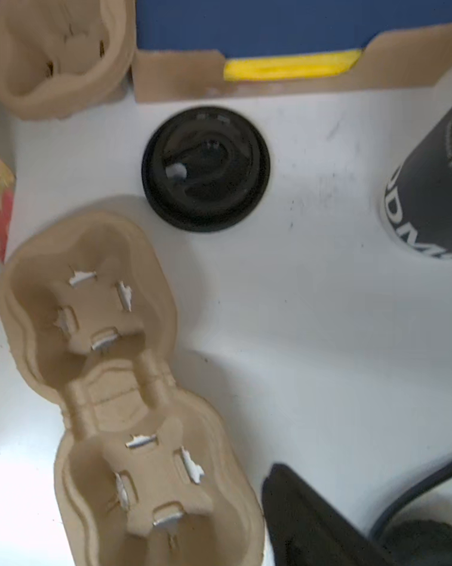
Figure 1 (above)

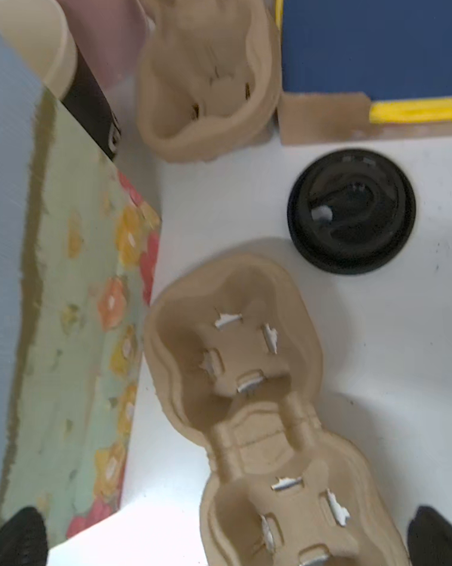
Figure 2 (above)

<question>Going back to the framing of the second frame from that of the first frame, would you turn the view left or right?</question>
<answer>Left</answer>
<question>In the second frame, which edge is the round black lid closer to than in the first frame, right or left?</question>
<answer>Right</answer>
